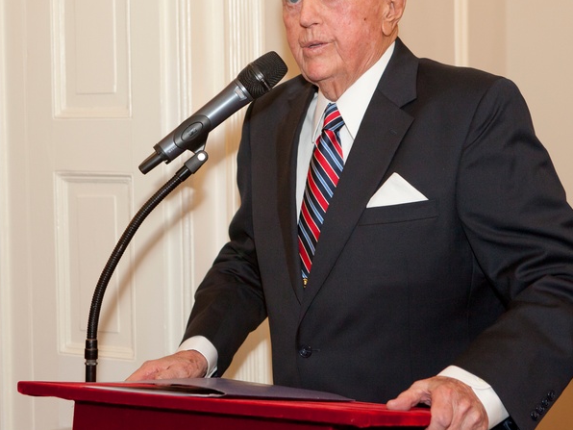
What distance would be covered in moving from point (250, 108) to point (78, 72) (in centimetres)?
66

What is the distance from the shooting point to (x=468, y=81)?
191cm

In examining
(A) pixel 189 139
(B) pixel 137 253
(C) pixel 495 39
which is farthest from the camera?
(C) pixel 495 39

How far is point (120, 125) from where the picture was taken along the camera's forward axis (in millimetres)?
2614

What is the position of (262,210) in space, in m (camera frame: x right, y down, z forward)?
(-0.05, -0.01, 2.04)

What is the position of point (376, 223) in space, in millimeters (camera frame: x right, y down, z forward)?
(158, 15, 1845)

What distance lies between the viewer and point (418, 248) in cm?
184

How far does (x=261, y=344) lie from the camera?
111 inches

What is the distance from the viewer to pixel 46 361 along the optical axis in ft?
9.01

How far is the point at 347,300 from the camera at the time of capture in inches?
73.1

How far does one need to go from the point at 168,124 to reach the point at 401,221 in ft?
2.98

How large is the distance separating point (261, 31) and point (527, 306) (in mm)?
1233

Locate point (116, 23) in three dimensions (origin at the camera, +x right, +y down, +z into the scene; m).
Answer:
(-0.43, -0.49, 2.61)

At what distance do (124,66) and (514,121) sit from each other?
1.14 meters

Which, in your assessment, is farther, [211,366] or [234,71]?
[234,71]

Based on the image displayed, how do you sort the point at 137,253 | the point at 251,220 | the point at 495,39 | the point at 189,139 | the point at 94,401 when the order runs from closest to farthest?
the point at 94,401 → the point at 189,139 → the point at 251,220 → the point at 137,253 → the point at 495,39

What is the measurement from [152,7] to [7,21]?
0.46m

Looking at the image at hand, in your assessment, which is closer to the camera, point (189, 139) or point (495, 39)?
point (189, 139)

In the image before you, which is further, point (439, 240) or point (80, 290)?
point (80, 290)

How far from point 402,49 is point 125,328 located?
1092mm

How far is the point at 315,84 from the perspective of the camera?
2075 mm

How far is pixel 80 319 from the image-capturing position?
2709 mm

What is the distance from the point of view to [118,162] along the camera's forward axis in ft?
8.60
